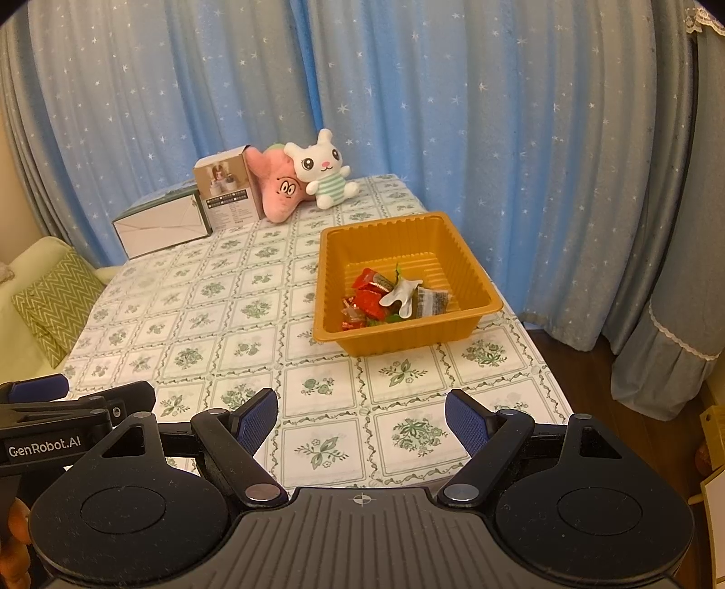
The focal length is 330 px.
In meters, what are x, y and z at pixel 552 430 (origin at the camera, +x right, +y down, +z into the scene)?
(0.055, 0.033, 0.082)

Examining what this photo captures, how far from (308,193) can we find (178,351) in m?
0.474

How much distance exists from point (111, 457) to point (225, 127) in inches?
44.25

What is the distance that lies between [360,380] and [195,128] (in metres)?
1.075

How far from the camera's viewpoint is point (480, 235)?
106.7 centimetres

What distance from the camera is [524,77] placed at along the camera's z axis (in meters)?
0.716

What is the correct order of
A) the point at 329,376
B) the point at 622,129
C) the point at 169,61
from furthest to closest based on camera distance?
the point at 169,61 > the point at 622,129 > the point at 329,376

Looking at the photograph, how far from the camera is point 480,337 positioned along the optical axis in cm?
41.4

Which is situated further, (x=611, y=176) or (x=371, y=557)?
(x=611, y=176)

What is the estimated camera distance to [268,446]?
13.32 inches

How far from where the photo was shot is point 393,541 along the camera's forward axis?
0.146 ft

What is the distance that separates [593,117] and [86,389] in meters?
1.438

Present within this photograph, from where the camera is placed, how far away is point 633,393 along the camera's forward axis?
97.2 centimetres

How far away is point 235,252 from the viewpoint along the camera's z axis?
0.692 m

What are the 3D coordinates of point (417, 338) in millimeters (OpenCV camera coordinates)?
(66, 29, 397)

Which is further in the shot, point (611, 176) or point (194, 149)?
point (194, 149)

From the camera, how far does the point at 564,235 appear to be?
1.053 meters

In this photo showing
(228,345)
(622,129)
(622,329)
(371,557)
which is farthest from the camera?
(622,329)

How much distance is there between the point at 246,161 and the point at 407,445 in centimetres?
72.1

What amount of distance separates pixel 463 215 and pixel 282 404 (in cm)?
90.8

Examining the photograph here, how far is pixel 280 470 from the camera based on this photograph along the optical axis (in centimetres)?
31.5

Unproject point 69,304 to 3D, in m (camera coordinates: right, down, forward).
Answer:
(-1.222, -0.041, 1.030)

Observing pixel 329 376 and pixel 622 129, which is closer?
pixel 329 376
